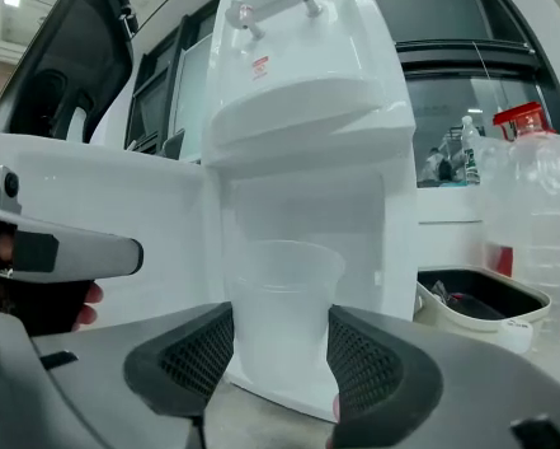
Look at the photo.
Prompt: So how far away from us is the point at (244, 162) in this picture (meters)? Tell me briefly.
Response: About 0.269 metres from the camera.

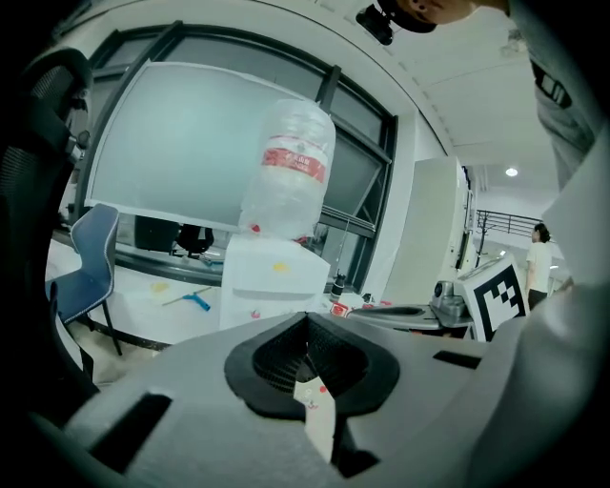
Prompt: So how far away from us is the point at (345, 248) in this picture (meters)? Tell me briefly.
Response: About 1.779 metres from the camera.

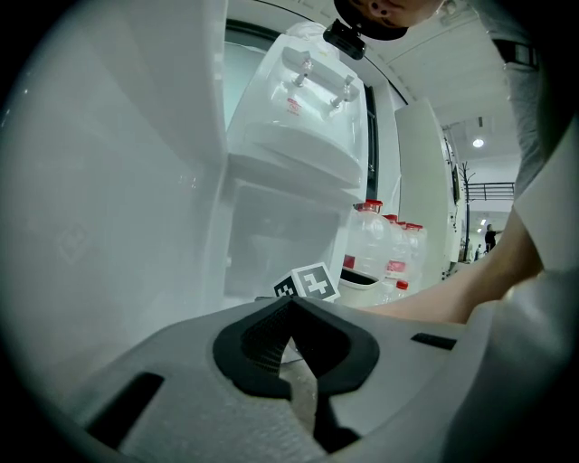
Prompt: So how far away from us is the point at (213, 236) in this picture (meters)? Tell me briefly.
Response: About 0.198 metres from the camera.

